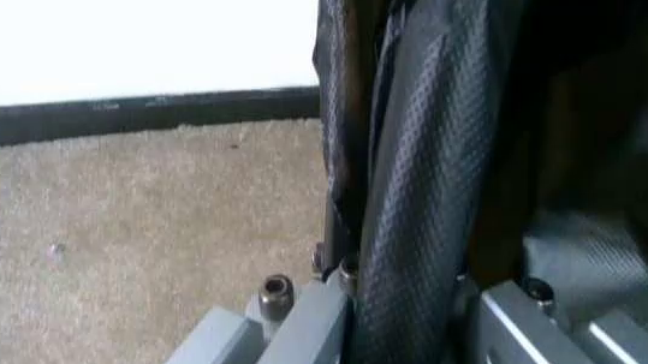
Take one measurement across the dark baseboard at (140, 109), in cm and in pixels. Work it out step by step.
Actual span ≈ 4.2 cm
Opposite edges: (139, 98), (142, 129)
Apparent span = sqrt((142 - 139)^2 + (129 - 98)^2) = 31 px
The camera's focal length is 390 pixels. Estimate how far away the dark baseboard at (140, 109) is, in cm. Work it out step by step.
Depth = focal length * actual span / apparent span = 390 * 4.2 / 31 = 52.8 cm
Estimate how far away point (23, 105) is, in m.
0.497
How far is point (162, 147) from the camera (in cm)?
55.7
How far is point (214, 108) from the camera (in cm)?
55.2
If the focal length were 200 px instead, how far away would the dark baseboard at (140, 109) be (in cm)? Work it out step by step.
Depth = focal length * actual span / apparent span = 200 * 4.2 / 31 = 27.1 cm
